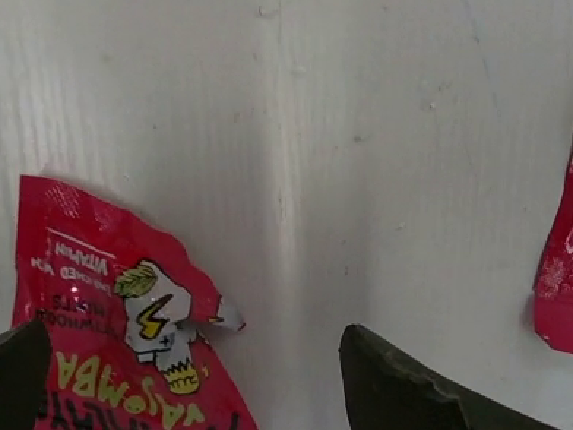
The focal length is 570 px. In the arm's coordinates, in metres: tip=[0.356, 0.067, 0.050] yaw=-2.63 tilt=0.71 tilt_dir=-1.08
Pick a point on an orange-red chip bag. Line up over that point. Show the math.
Orange-red chip bag: at (143, 417)
Where the gripper would land: (193, 317)
Gap right in the image ≈ -0.015 m
Gap up in the image ≈ -0.033 m
Image right, in the arm's axes = (cos(yaw), sin(yaw)) = (cos(-2.63), sin(-2.63)) = (-0.872, -0.490)
Image up, in the arm's axes = (-sin(yaw), cos(yaw)) = (0.490, -0.872)
Move = gap right × image right + gap up × image up = -0.015 × (-0.872, -0.490) + (-0.033) × (0.490, -0.872) = (-0.003, 0.036) m
Goal = tip + move = (0.356, 0.067) + (-0.003, 0.036) = (0.353, 0.103) m
Length of the move = √((-0.003)² + 0.036²) = 0.036 m
Lined up before moving (within 0.02 m)? 0.036 ≥ 0.02, so no
